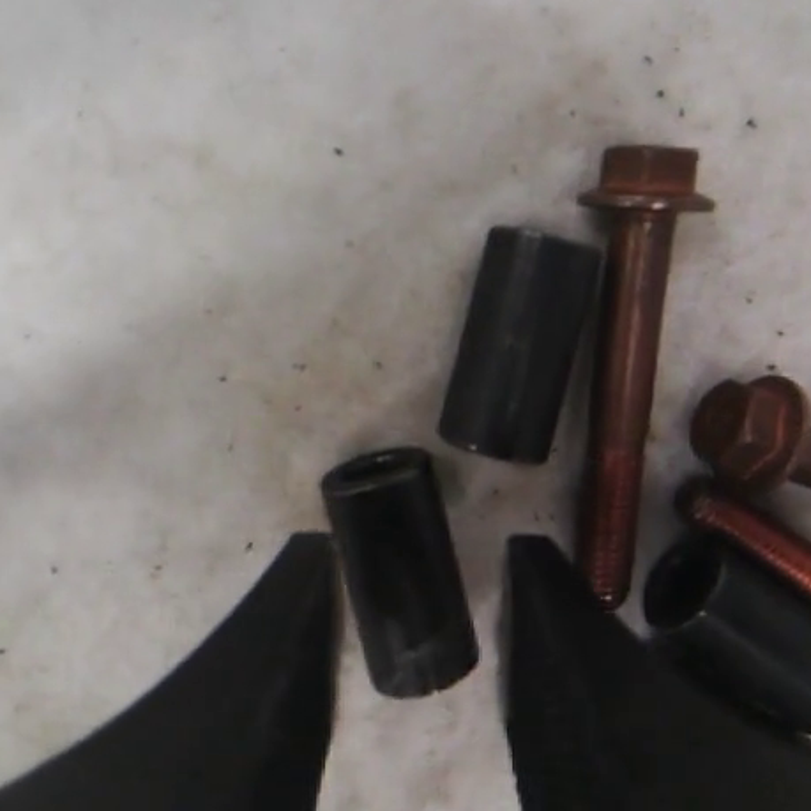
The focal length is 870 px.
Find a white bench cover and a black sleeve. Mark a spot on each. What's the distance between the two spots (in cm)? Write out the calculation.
White bench cover: pixel (105, 228), depth ≈ 13.0 cm
Black sleeve: pixel (400, 573), depth ≈ 12.8 cm
Gap in the image plane ≈ 6.7 cm
Depth gap = 13.0 − 12.8 = 0.2 cm
Distance = √(gap in the image plane² + depth gap²) = √(6.7² + 0.2²) = 6.7 cm
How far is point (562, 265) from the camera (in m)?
0.126
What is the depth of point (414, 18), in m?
0.133
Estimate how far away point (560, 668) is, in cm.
8.5
